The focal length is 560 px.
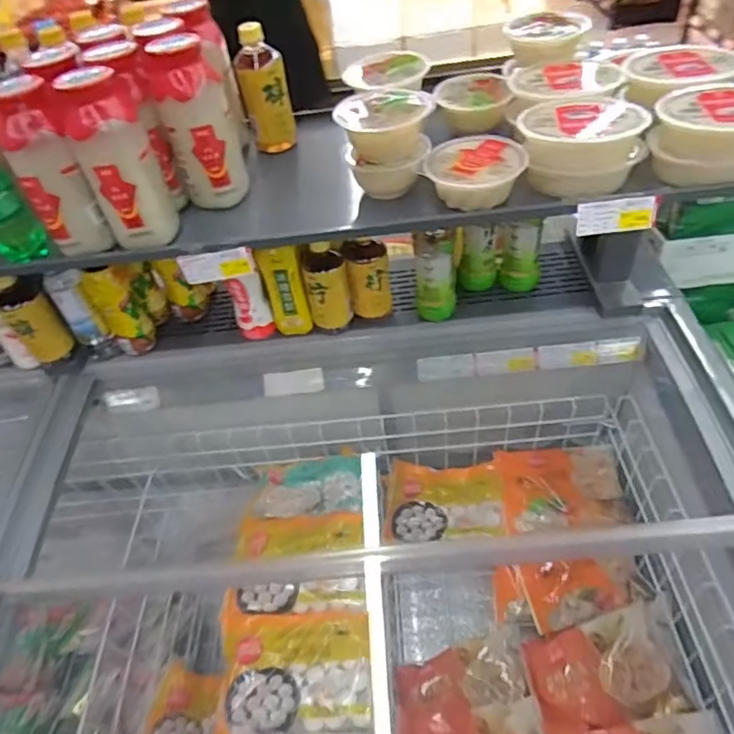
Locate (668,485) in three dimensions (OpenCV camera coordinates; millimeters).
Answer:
(460, 181, 852)

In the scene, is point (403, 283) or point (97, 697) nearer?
point (403, 283)

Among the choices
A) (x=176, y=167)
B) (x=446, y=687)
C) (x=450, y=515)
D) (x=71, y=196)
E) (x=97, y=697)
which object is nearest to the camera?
(x=71, y=196)

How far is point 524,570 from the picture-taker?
991 mm

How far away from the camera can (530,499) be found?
3.245 ft

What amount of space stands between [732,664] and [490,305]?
1.957 ft

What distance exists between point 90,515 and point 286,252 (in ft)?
2.619

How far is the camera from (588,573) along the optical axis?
940 mm

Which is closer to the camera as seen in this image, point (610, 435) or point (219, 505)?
point (610, 435)

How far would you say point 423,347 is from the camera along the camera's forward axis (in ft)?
3.120

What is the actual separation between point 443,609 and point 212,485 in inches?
20.48

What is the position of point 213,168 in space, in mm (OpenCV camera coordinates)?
(-204, -264, 741)

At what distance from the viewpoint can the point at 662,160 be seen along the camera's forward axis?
0.691 m

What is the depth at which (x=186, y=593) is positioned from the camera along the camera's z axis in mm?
1231

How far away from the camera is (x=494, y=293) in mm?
977

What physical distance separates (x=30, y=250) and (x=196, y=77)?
0.326 m

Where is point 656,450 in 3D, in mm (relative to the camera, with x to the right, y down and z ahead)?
(457, 131, 881)

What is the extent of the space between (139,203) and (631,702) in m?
0.942

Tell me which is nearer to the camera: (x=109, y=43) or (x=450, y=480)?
(x=109, y=43)

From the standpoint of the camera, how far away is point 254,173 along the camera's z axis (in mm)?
901

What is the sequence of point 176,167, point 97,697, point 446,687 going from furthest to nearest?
point 97,697 → point 446,687 → point 176,167

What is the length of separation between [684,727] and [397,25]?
2.634 meters

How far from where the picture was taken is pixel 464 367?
904mm
